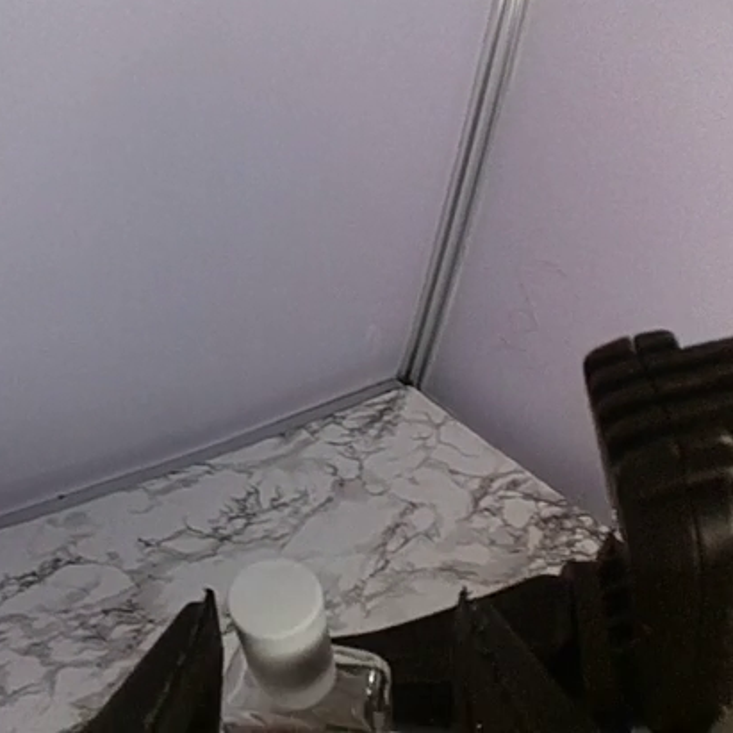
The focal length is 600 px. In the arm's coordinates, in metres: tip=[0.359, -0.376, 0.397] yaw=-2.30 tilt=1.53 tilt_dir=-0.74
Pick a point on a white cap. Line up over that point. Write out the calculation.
White cap: pixel (277, 612)
Where the gripper would land: (324, 662)
Error right in the picture ≈ -0.011 m
Error up in the picture ≈ 0.000 m
Picture right, in the arm's axes = (cos(yaw), sin(yaw)) = (cos(-2.30), sin(-2.30)) = (-0.666, -0.746)
Picture up, in the arm's axes = (-sin(yaw), cos(yaw)) = (0.746, -0.666)
Move = error right × picture right + error up × picture up = -0.011 × (-0.666, -0.746) + 0.000 × (0.746, -0.666) = (0.007, 0.008) m
New position = tip + move = (0.359, -0.376) + (0.007, 0.008) = (0.366, -0.368) m
Length of the move = √(0.007² + 0.008²) = 0.011 m
Lined up before moving (within 0.02 m)? 0.011 < 0.02, so yes
